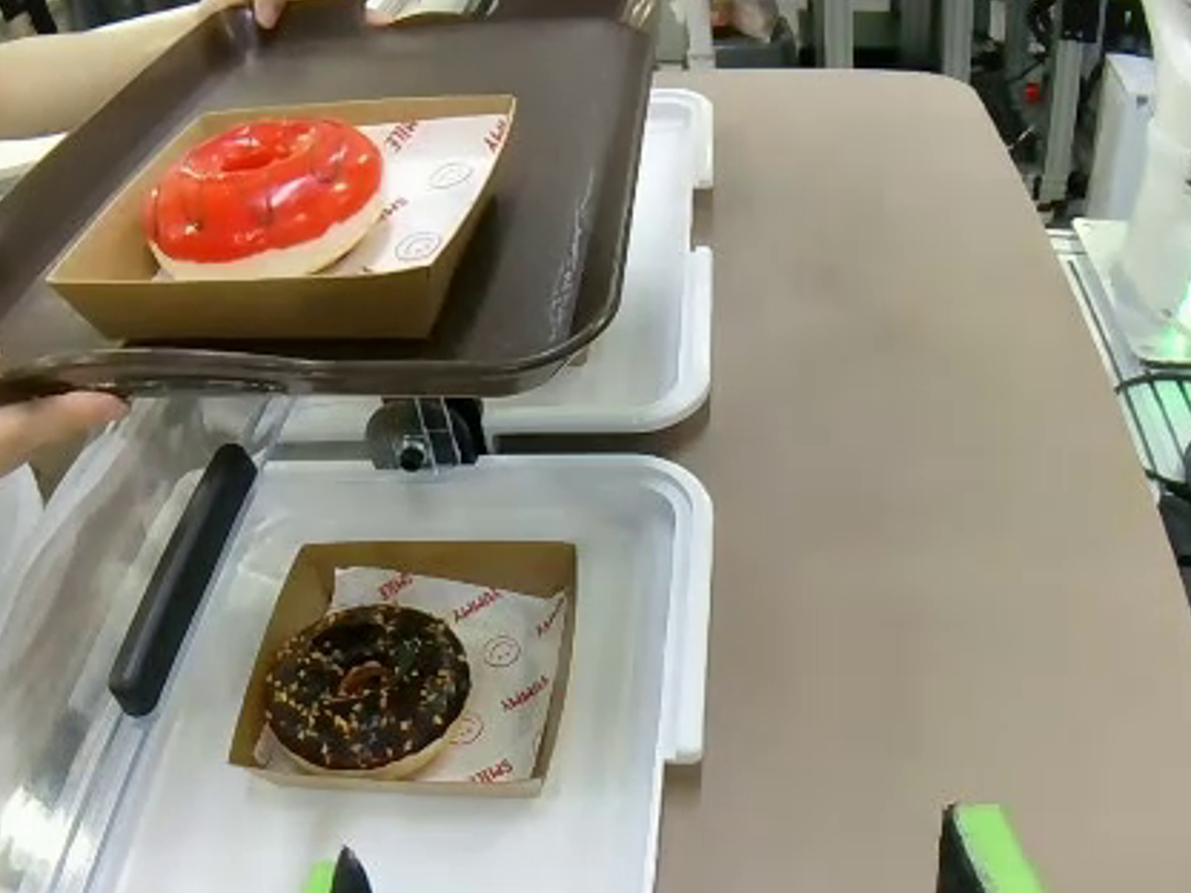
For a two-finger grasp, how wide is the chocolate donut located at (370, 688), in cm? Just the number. 9.1
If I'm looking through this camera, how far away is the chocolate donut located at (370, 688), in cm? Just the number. 45.0
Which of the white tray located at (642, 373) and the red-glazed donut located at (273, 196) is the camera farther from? white tray
